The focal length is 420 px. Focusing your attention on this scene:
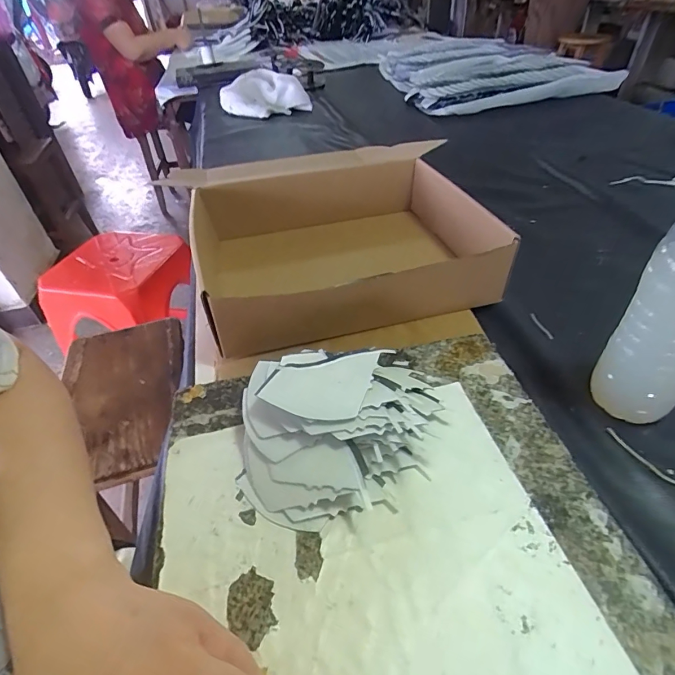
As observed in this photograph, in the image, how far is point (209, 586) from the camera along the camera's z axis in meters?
0.26

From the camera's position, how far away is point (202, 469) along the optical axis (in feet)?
1.05

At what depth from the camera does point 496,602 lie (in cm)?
24.7

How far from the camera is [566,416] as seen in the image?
36.7 centimetres

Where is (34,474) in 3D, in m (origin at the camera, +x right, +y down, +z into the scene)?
(-0.192, 0.087, 0.263)

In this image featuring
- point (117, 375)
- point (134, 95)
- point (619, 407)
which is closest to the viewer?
point (619, 407)

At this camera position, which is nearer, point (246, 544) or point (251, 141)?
point (246, 544)

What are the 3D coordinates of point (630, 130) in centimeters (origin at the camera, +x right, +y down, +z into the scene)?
(63.9, -45.2, 90.6)

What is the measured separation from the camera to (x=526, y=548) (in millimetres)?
267

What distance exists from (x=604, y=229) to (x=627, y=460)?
1.356 feet

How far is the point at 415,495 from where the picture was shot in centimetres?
29.7

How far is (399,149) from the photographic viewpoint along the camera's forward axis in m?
0.81

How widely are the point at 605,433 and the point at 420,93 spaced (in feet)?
3.48

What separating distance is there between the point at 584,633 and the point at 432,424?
154mm

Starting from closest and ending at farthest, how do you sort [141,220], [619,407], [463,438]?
[463,438]
[619,407]
[141,220]

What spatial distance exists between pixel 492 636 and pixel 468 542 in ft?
0.17

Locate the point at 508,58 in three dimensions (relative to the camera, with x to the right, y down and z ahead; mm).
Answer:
(474, -773, 1152)

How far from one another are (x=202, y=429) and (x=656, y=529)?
34.5 centimetres

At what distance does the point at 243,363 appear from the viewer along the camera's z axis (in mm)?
434

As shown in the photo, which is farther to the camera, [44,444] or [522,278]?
[522,278]

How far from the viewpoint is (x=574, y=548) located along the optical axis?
0.874 ft

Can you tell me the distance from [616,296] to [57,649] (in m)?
0.58

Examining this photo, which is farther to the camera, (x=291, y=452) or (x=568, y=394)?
(x=568, y=394)
